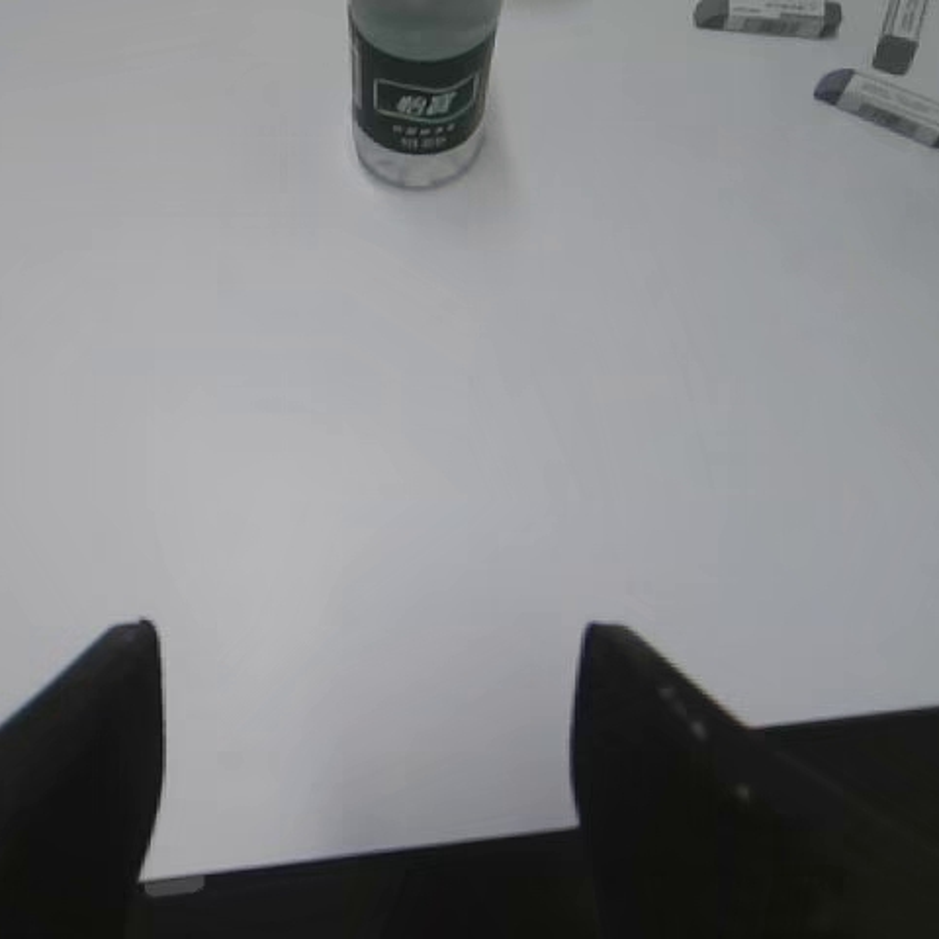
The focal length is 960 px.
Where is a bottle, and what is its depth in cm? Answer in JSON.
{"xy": [417, 49], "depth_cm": 36.3}
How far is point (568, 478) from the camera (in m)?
0.372
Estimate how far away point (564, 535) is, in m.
0.363
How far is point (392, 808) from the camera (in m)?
0.324
